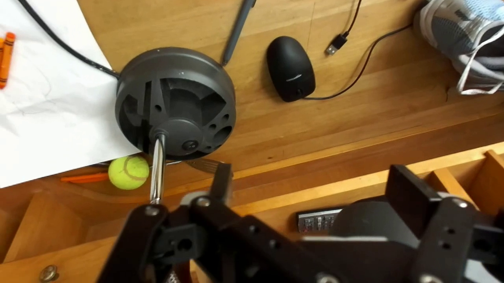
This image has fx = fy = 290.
- depth reading for the black mouse: 40 cm
- length of the black mouse: 10 cm
- grip width for the black mouse: 6 cm
